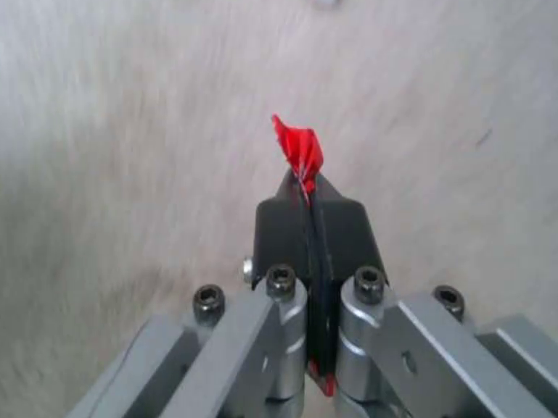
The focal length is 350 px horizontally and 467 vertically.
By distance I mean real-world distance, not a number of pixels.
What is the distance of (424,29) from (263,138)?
0.131 m

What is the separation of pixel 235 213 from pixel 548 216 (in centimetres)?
19.9

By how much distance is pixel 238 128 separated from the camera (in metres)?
0.256

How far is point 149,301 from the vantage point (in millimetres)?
226

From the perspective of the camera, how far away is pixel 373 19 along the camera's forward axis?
0.262 metres

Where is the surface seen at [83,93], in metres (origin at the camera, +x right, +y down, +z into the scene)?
(-0.151, -0.067, 0.267)

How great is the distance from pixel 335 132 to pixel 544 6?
173 millimetres

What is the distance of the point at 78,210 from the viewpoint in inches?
9.49

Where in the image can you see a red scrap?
[300, 150]

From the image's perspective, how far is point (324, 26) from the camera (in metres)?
0.266

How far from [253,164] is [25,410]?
17.8cm

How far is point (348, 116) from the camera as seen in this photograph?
0.244 m

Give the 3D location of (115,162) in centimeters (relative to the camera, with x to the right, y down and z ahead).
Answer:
(-11.8, -2.5, 25.1)

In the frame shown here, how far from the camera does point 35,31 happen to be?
28.5 cm

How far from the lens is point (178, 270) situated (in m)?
0.231
